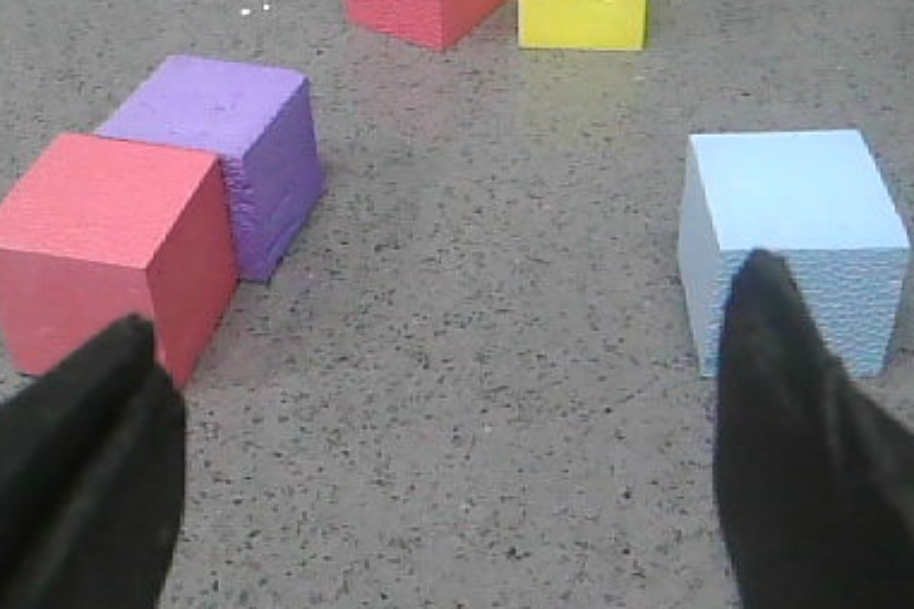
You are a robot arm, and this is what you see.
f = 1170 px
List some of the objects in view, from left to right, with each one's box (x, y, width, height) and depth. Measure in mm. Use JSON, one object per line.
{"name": "purple cube", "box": [98, 55, 226, 226], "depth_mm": 430}
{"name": "light blue cube", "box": [679, 129, 230, 247], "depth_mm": 382}

